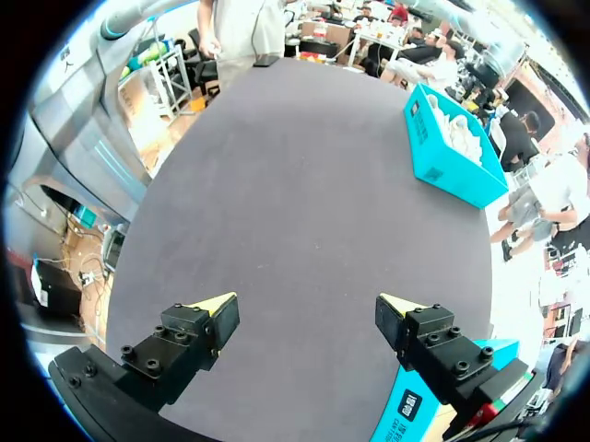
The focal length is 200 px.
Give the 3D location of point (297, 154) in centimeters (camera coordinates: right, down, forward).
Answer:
(-2.5, -16.6, 42.3)

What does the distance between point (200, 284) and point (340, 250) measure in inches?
10.41

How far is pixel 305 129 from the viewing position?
459mm

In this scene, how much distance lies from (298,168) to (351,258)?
8.68 inches

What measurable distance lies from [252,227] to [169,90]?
203.4cm

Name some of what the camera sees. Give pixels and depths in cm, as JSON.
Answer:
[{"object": "shoebox", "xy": [452, 157], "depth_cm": 33.7}]

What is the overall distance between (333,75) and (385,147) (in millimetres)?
438

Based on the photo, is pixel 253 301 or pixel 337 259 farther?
pixel 337 259

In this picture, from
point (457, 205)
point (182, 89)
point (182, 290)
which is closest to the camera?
point (182, 290)

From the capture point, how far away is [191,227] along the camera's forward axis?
1.094 ft

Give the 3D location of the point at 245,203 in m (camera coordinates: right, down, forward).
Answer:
(-0.123, -0.044, 0.365)

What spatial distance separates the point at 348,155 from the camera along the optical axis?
0.440 meters

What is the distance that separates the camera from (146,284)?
276 mm

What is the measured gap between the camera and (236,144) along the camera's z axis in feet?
1.375

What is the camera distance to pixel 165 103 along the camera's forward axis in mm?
1248

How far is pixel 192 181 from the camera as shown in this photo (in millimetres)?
370

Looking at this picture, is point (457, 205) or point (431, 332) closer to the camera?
point (431, 332)

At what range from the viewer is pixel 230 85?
527mm
